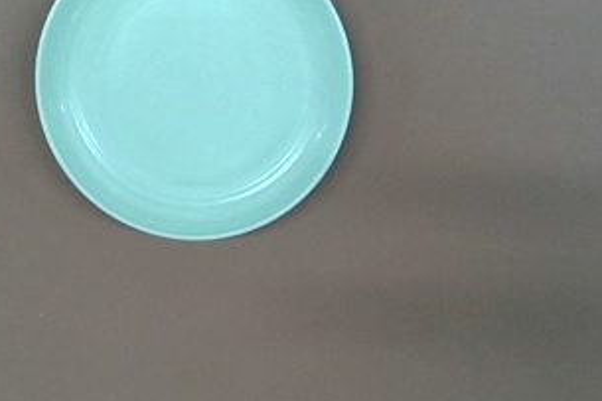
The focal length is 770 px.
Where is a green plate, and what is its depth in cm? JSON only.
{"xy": [194, 83], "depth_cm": 49.7}
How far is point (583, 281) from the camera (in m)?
0.535
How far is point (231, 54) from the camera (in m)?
0.492
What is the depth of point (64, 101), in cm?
49.1
